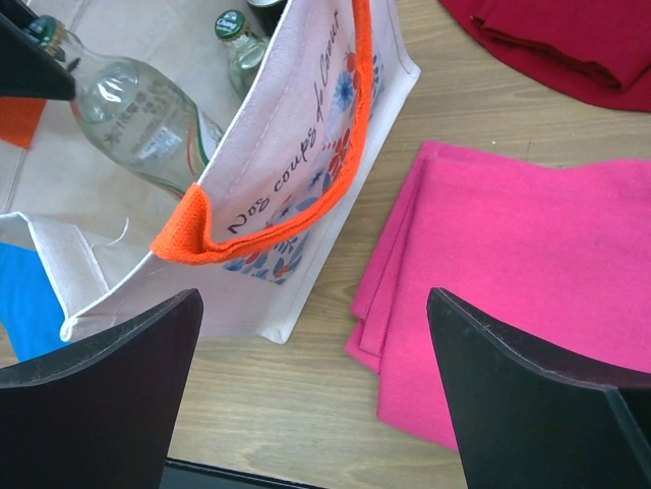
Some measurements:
A string stretched from pixel (x=69, y=78) to pixel (x=214, y=422) would measure 34.6 cm.
Of pixel (x=214, y=422) and pixel (x=102, y=440), the shallower in depth is pixel (x=102, y=440).
Pixel (x=475, y=71) has a depth from the camera of 43.5 cm.
